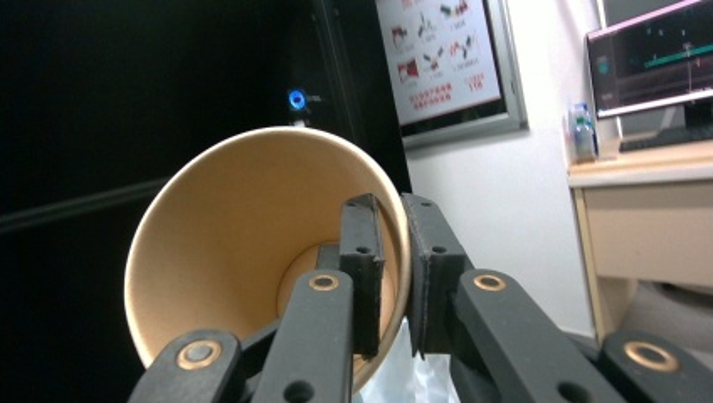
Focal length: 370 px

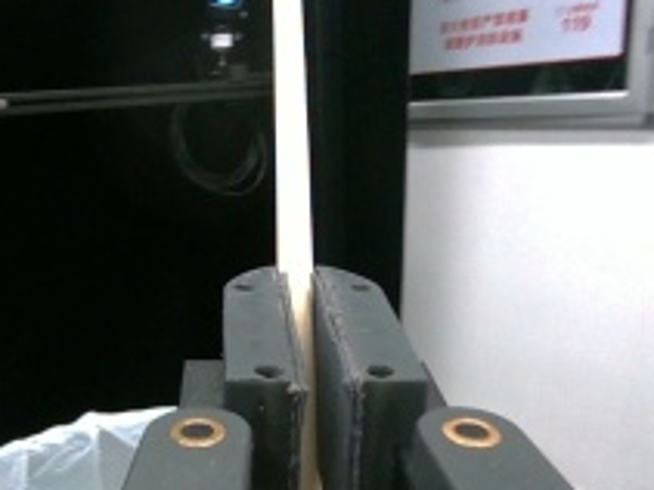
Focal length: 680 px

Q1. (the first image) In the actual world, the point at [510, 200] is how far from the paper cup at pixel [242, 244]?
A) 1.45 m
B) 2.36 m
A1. A)

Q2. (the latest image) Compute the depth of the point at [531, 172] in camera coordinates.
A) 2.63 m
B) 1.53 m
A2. B)

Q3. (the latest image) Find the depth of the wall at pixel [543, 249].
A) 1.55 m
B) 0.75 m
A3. A)

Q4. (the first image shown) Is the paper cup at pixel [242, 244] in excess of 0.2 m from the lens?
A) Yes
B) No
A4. B)

